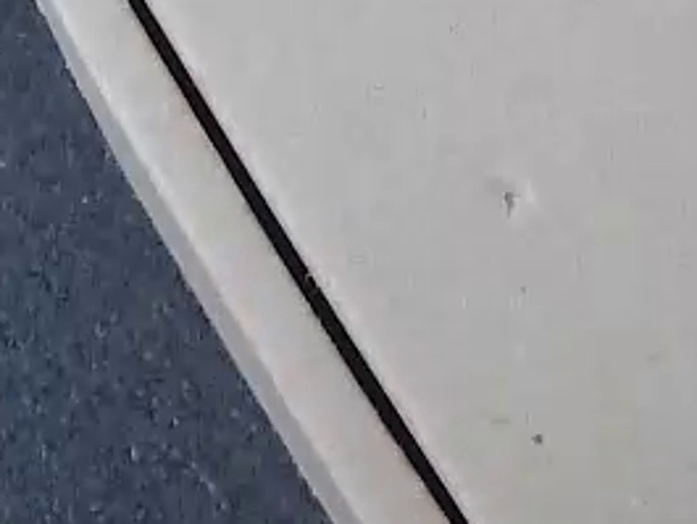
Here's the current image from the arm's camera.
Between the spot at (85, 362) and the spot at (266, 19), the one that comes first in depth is the spot at (266, 19).
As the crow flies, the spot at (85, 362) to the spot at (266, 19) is 0.095 metres.
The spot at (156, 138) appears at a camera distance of 0.120 metres.
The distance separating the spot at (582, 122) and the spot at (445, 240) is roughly 0.016 metres.
